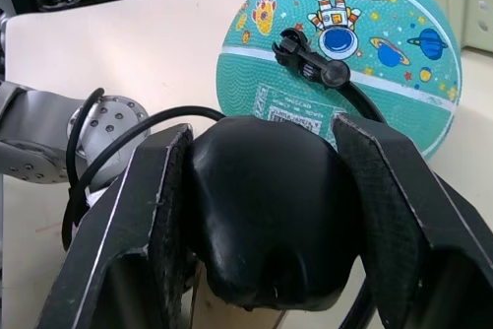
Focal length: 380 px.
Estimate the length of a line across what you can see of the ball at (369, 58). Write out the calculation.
Real size ≈ 14.9 cm
Edges: (233, 21), (461, 83)
Size in pixels = √((461 - 233)² + (83 - 21)²) = 236 px
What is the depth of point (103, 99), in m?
0.27
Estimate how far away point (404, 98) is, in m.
0.22
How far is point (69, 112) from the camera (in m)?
0.27
